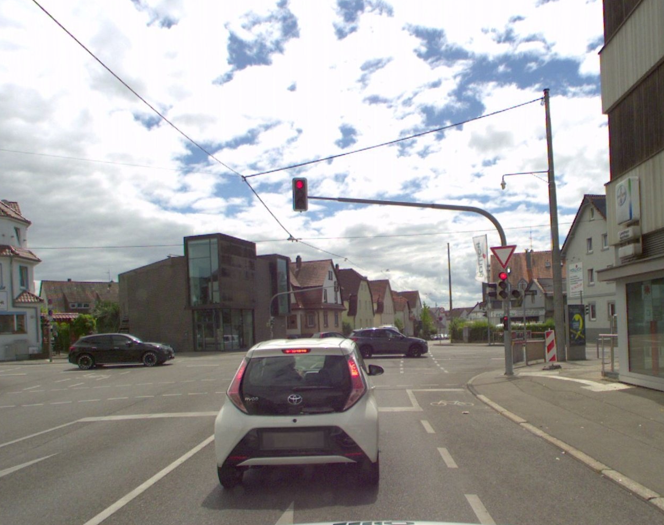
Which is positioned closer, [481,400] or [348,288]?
[481,400]

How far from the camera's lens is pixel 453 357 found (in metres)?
26.1

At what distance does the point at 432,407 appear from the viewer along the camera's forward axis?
9717mm

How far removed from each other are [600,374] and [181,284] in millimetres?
38134

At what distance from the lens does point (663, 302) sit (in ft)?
30.8

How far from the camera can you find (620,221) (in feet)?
34.2

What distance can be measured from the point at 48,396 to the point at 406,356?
16761 mm

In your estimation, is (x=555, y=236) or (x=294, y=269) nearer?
(x=555, y=236)

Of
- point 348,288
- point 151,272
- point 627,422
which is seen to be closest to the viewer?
point 627,422

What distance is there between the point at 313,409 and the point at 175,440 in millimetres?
3443

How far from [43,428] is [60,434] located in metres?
1.19

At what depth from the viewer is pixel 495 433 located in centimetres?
710

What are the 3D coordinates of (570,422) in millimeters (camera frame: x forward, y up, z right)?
(7482, -2453, 3715)

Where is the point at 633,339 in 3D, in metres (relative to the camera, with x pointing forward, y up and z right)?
(10.52, -1.65, 6.54)

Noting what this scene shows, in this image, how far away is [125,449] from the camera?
700 cm

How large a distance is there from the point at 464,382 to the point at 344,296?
61.8 meters

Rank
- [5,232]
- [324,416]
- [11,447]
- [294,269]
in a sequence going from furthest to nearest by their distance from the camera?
[294,269] > [5,232] > [11,447] > [324,416]

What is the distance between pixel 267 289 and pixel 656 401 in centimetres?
4468

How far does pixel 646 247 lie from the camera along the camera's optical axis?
10000mm

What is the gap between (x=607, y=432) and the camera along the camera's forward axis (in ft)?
21.8

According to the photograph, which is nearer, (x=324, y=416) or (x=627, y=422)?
(x=324, y=416)

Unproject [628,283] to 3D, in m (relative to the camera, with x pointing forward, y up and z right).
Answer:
(10.80, -0.47, 6.49)

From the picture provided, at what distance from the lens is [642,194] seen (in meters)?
9.96
